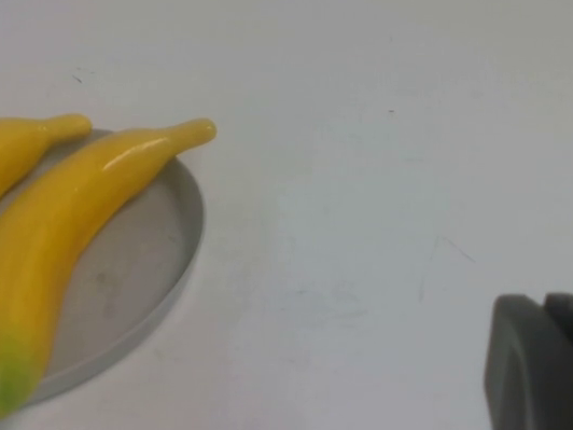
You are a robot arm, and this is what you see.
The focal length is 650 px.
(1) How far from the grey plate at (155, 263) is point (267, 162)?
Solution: 0.103 m.
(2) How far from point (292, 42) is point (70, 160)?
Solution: 0.237 m.
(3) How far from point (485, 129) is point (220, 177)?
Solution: 0.170 m.
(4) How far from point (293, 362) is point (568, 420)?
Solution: 0.215 m.
